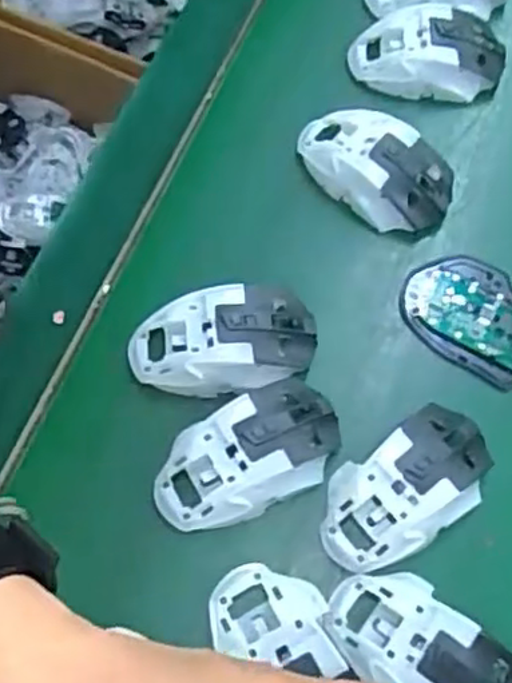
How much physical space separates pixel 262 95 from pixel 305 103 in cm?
3.4

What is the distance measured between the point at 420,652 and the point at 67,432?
0.838 feet

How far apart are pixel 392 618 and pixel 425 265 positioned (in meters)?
0.235

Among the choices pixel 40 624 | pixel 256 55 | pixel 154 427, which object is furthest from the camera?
pixel 256 55

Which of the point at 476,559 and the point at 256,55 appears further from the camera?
the point at 256,55

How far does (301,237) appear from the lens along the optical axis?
0.565m

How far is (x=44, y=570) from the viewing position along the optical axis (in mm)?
261

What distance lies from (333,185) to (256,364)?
0.482 feet

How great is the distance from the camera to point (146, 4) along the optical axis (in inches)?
43.95

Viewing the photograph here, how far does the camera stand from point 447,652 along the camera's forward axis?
0.428m

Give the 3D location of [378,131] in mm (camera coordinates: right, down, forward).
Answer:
(85, -145, 552)

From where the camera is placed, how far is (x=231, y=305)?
1.662 ft

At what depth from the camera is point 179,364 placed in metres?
0.504

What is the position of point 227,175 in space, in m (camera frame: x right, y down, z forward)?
(-0.019, -0.120, 0.590)

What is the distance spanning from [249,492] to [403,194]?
230 mm

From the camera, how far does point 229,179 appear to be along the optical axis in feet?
1.931

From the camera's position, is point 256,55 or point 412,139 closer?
point 412,139

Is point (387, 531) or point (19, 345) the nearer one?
point (387, 531)

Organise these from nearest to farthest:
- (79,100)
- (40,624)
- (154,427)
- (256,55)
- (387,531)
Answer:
(40,624) < (387,531) < (154,427) < (256,55) < (79,100)

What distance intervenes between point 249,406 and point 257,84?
0.893ft

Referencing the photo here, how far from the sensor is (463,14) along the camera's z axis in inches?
23.91

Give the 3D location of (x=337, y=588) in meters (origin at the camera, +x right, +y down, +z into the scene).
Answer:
(0.048, 0.145, 0.470)

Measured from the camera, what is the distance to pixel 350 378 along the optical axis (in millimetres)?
530
